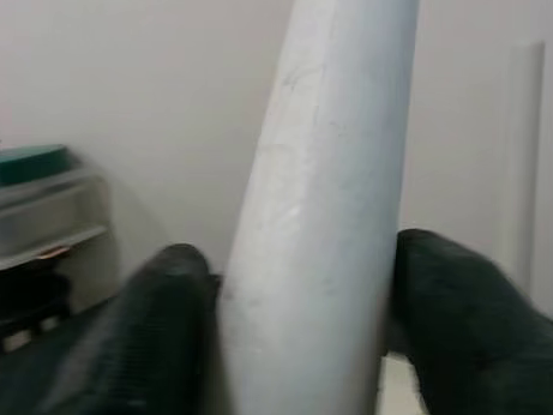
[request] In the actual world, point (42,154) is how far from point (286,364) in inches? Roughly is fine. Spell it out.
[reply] Thirty-eight inches
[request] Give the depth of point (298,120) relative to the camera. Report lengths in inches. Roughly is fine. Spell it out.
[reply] Four inches
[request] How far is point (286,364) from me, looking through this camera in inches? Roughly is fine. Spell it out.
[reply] Three inches
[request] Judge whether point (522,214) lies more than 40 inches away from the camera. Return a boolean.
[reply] False
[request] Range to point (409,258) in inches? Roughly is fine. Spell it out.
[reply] Three inches
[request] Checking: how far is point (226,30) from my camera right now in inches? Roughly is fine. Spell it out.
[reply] Thirty-two inches
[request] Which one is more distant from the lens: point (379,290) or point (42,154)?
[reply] Point (42,154)
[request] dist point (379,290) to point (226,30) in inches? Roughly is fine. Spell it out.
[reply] Thirty-one inches
